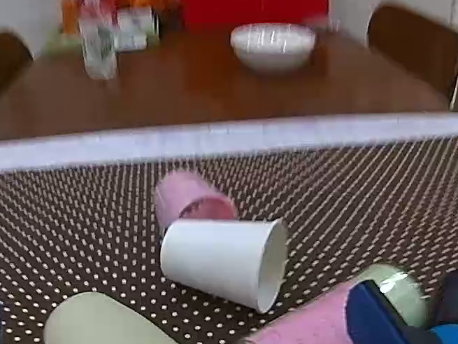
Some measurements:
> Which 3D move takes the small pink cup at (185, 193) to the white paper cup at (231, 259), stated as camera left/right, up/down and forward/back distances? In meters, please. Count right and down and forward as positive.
0.032, 0.046, -0.077
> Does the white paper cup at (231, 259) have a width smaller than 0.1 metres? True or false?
true
